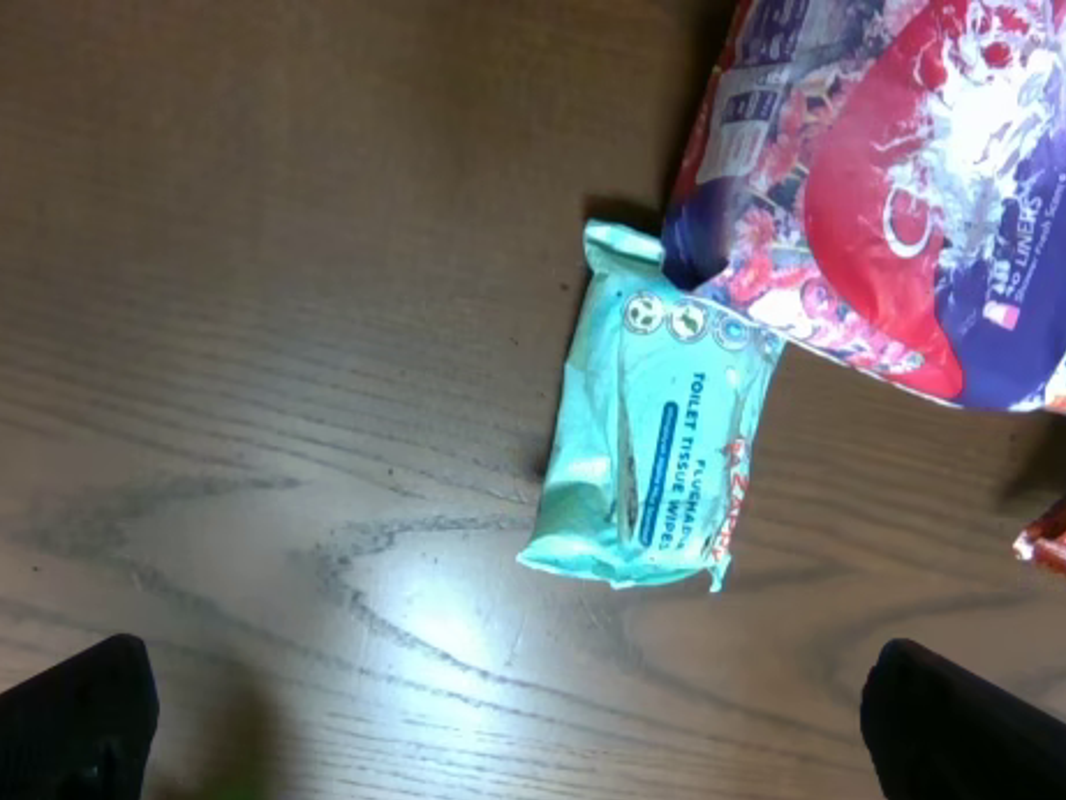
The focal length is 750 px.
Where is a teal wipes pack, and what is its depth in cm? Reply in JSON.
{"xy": [671, 361], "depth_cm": 24.7}
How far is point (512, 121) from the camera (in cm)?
25.5
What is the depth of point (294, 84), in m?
0.25
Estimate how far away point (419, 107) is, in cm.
25.2
